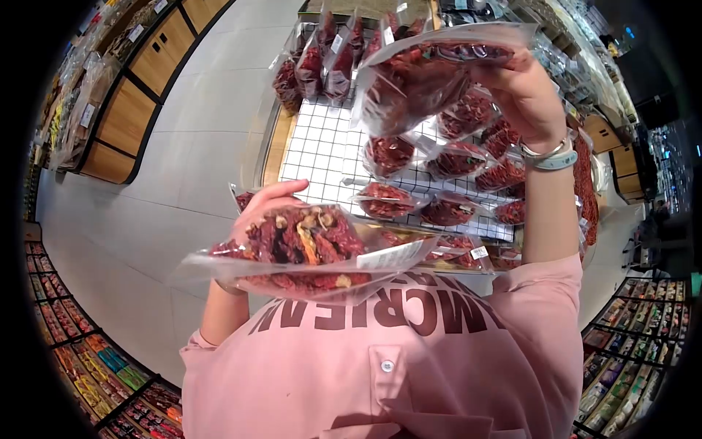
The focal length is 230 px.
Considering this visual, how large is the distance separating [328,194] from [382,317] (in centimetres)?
43.6

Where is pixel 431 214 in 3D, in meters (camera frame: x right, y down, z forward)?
(0.155, -0.007, 0.520)

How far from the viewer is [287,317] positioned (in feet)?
0.664

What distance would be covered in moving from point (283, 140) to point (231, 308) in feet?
1.870

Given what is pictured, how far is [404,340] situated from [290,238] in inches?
5.28

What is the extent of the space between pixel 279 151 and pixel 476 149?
568 millimetres

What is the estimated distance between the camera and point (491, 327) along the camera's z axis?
0.187 m

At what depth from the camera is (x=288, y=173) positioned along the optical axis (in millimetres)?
575

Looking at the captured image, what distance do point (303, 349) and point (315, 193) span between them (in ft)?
1.501

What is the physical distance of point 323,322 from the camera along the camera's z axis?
20.0 centimetres

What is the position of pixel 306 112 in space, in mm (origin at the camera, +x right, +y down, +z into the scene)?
(-172, -309, 593)

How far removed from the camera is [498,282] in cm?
29.5

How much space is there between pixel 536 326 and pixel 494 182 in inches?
16.46

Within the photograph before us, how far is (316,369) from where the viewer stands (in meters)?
0.154

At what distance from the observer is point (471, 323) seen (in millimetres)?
198

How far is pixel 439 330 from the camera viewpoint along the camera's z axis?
195 millimetres

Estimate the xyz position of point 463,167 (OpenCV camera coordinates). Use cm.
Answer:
(20.2, -10.3, 42.5)

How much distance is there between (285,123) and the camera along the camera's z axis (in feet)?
2.191
